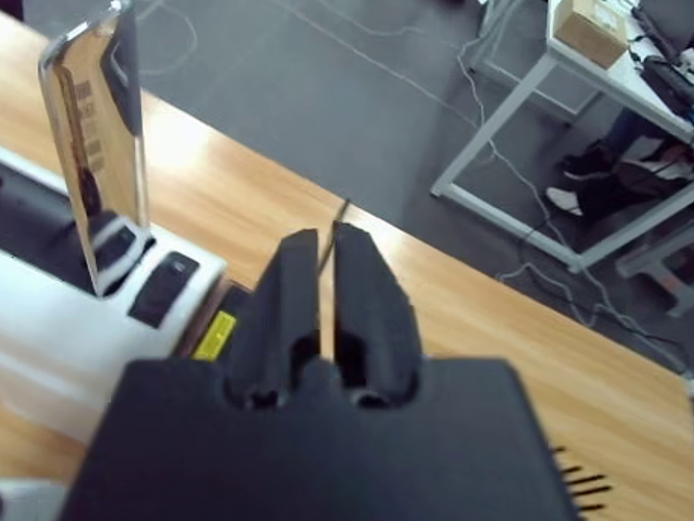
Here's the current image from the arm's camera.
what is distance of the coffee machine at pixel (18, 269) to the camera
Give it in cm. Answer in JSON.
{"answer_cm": 23.4}
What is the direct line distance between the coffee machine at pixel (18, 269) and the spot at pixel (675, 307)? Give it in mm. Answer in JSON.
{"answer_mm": 2601}
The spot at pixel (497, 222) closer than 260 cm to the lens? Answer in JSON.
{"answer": true}
